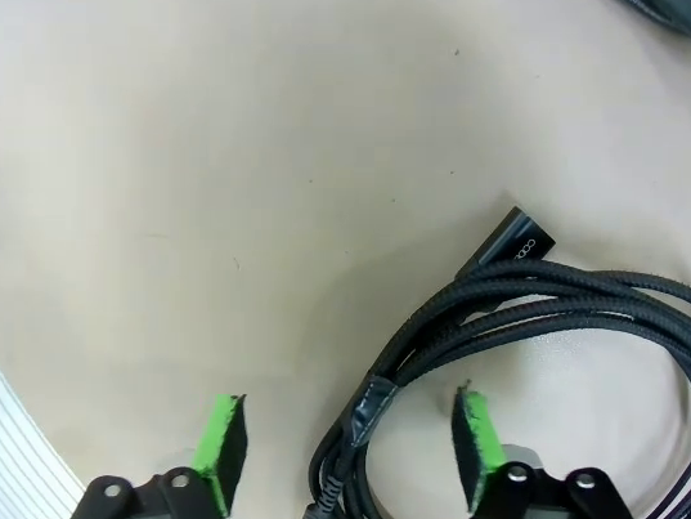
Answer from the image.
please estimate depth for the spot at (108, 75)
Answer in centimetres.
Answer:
14.5
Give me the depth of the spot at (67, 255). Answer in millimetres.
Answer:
166
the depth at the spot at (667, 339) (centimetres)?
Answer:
12.0
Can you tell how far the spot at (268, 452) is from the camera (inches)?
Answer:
6.9
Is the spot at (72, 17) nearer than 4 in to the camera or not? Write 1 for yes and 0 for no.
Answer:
0
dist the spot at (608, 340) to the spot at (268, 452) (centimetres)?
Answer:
13.8
